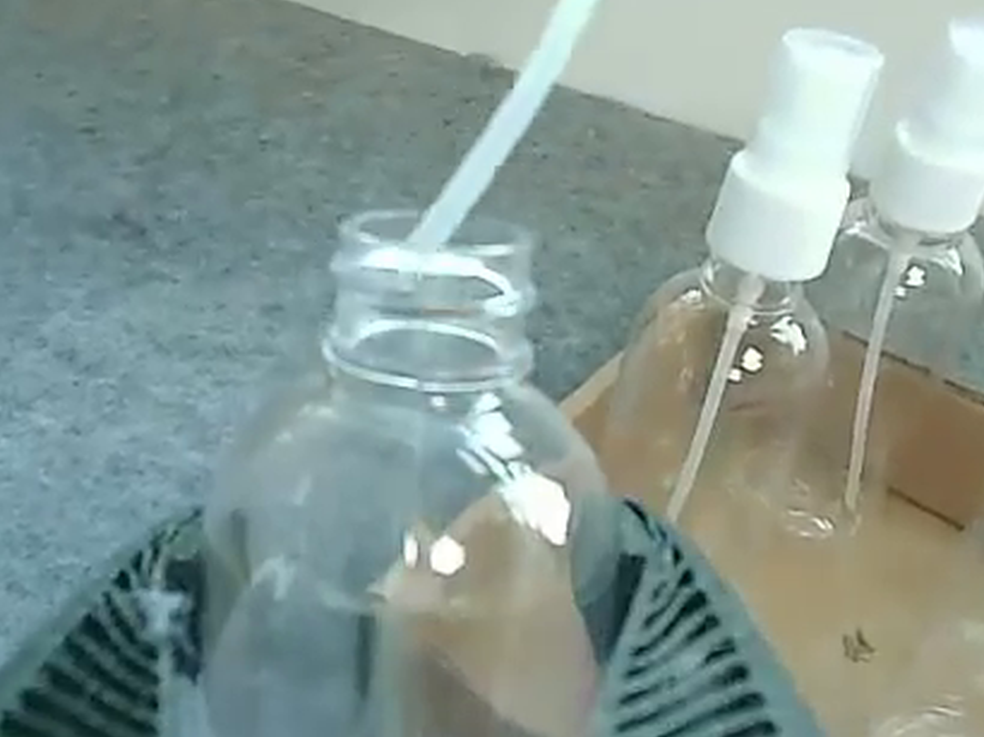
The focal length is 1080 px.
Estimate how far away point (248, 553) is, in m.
0.112
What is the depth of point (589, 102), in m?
0.481
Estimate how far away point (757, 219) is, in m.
0.197
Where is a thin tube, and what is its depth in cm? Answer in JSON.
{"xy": [750, 284], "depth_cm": 20.5}
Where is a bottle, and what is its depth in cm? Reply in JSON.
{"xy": [414, 522], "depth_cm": 11.0}
